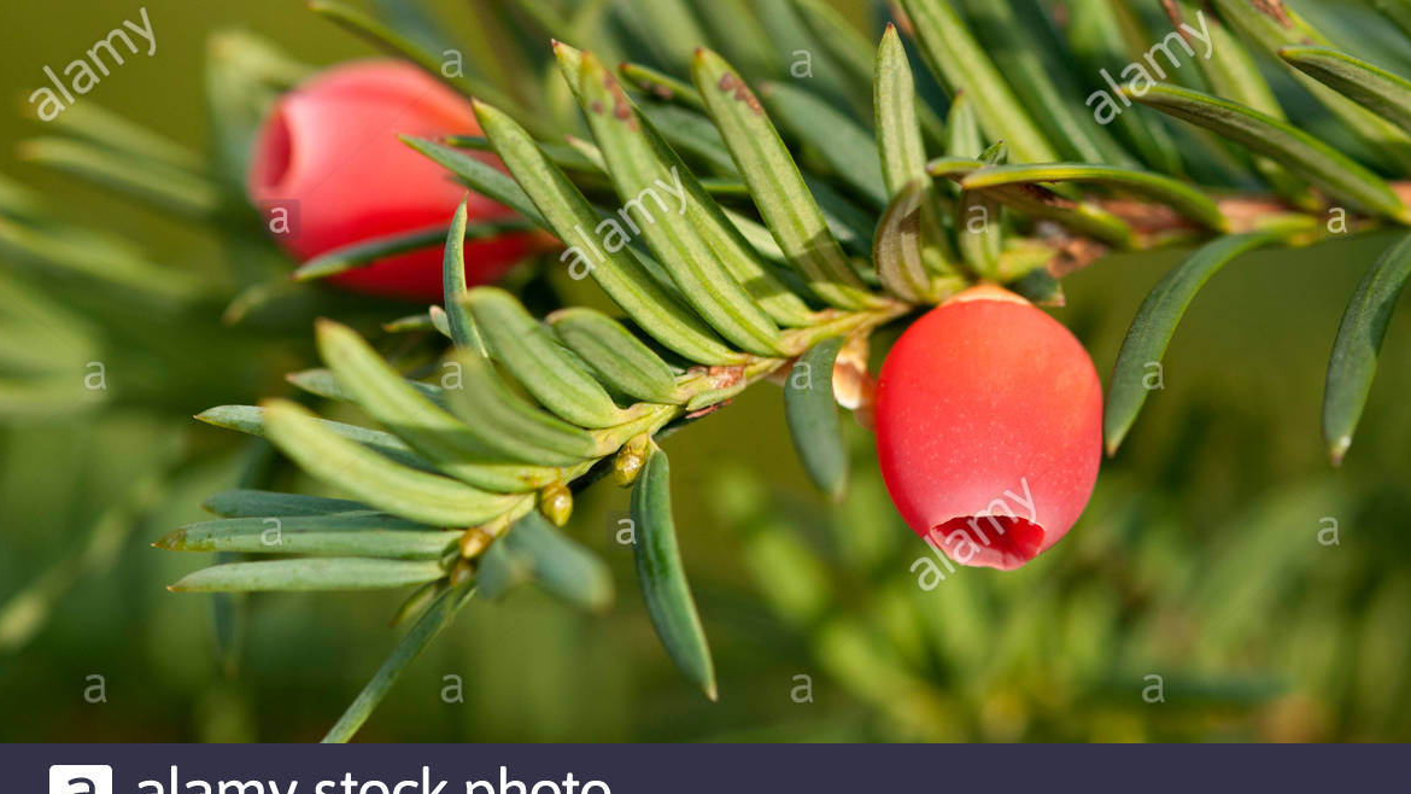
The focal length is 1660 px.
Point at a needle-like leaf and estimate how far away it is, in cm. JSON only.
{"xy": [1283, 146], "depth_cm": 6.7}
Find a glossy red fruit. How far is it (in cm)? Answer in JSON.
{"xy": [370, 176], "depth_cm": 8.2}
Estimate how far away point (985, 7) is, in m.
0.076
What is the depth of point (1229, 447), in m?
0.101
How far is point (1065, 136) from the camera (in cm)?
7.4
